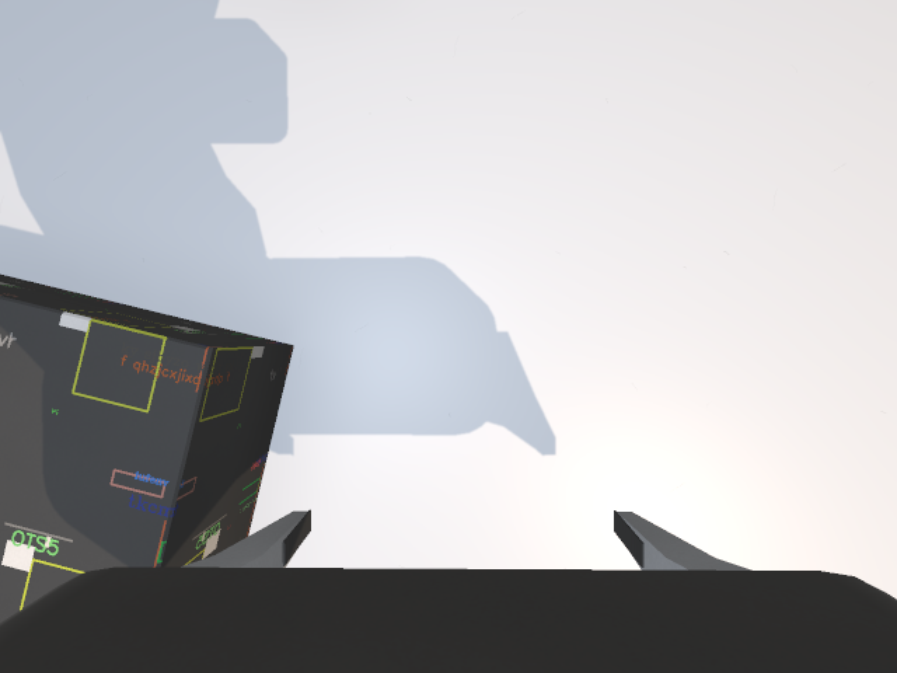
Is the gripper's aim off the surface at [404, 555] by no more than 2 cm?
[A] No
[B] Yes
[A] No
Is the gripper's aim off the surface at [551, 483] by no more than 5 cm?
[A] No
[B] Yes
[B] Yes
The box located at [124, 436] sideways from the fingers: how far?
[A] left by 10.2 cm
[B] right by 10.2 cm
[A] left by 10.2 cm
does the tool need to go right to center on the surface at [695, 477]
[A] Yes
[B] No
[A] Yes
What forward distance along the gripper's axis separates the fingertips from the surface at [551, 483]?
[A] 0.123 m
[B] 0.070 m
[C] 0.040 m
[C] 0.040 m
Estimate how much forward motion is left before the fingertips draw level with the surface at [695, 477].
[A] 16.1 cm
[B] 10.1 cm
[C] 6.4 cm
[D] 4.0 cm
[D] 4.0 cm
